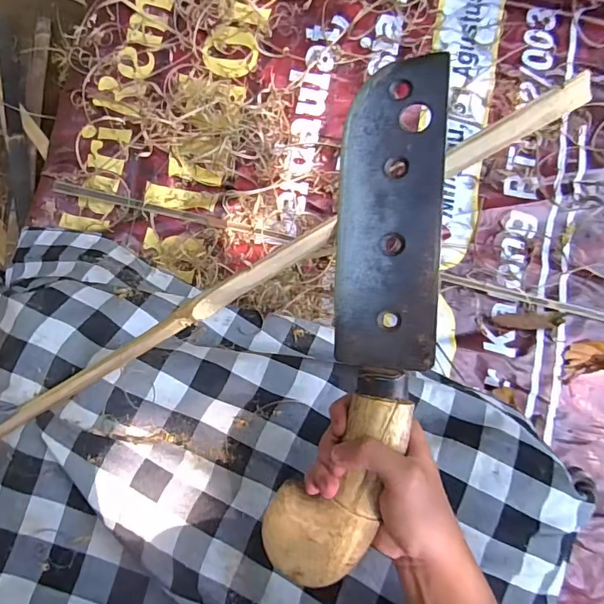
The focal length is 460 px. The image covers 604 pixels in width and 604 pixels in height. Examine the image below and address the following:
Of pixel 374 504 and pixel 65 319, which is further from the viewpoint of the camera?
pixel 65 319

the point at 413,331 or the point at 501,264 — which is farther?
the point at 501,264

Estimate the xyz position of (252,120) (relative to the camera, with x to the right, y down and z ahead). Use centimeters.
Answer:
(-7.7, -25.8, 63.3)

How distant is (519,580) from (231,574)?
0.237 metres

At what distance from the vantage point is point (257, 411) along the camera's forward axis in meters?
0.433

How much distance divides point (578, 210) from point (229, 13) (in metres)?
0.583

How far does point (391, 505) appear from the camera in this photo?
0.310 m

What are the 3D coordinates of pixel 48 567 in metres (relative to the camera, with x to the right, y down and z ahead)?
(-0.212, 0.218, 0.356)

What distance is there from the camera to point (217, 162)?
0.615 m

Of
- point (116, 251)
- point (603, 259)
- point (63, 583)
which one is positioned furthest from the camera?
point (603, 259)

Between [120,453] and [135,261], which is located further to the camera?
[135,261]

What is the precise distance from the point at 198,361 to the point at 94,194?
0.339 m

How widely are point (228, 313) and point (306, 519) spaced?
0.219 m

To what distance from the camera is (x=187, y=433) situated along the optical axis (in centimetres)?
41.6

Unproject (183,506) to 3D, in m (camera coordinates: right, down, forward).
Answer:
(-0.108, 0.177, 0.393)

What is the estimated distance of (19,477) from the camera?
1.190ft

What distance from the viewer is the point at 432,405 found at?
45.8cm

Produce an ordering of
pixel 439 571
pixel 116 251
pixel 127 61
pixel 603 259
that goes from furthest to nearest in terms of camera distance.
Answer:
pixel 603 259
pixel 127 61
pixel 116 251
pixel 439 571

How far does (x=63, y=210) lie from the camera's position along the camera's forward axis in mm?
595

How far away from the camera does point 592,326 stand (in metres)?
0.701

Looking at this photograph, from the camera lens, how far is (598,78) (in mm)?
765

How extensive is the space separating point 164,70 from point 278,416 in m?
0.519

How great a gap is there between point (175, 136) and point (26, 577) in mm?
517
